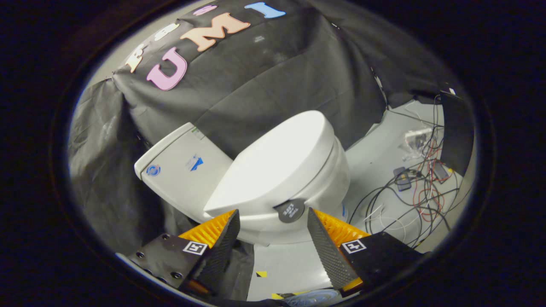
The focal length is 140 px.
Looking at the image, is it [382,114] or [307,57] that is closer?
[307,57]

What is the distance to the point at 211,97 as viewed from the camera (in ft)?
2.08

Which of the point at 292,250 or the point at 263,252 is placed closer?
the point at 292,250

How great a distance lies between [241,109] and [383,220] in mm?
884

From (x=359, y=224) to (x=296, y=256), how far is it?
314 mm

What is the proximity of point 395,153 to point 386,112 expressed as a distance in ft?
1.65

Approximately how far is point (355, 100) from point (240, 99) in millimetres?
666

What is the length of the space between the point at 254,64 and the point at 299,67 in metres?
0.24

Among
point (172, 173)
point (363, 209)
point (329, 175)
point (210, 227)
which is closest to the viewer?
point (210, 227)

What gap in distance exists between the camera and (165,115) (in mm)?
627

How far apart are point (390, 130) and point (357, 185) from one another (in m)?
0.48

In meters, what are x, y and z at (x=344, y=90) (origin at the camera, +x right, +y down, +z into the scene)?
(0.398, -0.458, 0.651)

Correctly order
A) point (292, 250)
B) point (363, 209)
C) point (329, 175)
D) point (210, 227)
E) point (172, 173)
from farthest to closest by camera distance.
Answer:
point (292, 250), point (363, 209), point (172, 173), point (329, 175), point (210, 227)

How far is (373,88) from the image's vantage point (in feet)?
2.07

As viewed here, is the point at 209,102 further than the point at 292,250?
Yes

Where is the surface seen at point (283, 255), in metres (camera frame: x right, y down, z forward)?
(0.033, 0.525, 0.510)

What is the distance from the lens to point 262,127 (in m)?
0.74

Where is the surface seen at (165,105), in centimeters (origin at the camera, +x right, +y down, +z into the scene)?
(-69.2, -38.6, 59.7)

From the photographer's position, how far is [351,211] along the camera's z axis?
494 millimetres

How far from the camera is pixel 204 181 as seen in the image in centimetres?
46.9

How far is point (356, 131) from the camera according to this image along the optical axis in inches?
30.16

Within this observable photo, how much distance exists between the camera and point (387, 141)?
0.61 metres

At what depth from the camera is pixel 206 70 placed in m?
0.55
